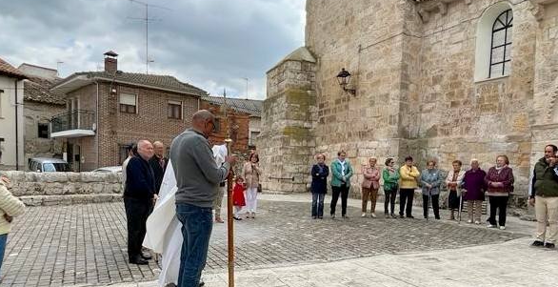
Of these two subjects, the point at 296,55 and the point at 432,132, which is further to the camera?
the point at 296,55

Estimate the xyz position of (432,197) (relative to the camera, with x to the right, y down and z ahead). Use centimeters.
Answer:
(352, 123, 898)

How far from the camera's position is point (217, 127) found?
338 centimetres

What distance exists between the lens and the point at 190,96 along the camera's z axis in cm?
2489

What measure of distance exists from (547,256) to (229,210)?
471 cm

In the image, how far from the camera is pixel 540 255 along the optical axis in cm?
554

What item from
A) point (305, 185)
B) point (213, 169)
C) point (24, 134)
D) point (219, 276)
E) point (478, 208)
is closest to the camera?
point (213, 169)

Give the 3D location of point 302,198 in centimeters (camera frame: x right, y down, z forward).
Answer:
(76, 179, 1285)

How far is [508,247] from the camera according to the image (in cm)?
603

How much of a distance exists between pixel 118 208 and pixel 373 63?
8.31 meters

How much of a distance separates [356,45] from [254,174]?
636 cm

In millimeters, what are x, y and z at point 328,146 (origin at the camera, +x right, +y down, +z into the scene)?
(1763, 86, 14028)

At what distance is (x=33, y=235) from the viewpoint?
6535mm

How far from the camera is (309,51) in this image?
603 inches

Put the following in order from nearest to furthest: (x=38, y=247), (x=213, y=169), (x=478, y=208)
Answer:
(x=213, y=169)
(x=38, y=247)
(x=478, y=208)

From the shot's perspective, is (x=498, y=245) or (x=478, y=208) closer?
(x=498, y=245)

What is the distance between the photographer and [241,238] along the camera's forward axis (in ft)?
20.9

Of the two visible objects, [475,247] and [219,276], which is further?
[475,247]

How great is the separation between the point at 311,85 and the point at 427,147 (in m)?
5.48

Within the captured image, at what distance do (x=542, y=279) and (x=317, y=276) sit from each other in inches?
99.0

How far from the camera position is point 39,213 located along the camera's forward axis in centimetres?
914

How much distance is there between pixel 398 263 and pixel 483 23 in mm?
7349

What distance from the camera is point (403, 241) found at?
6379mm
